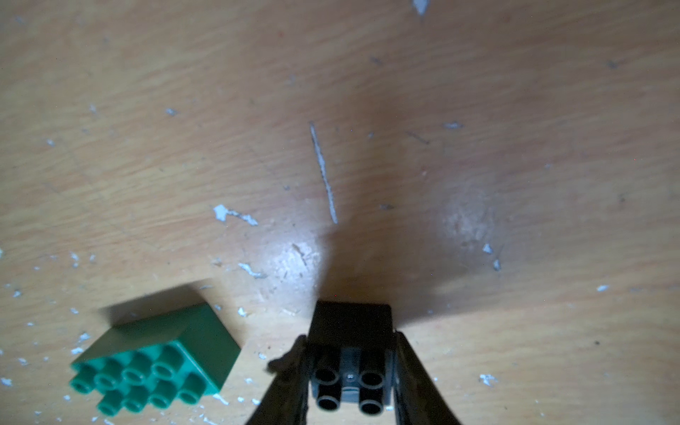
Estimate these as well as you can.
**Is the teal brick at column 162, row 353 leftwards compared to the claw? Yes or no?**
Yes.

**Which side of the fingers is the black brick at column 350, row 323 on, and how far over in cm?**
0.2 cm to the right.

**Looking through the gripper camera, what's the vertical distance between the gripper's aim line and the black brick at column 350, row 323 in cm?**
1.2 cm up.

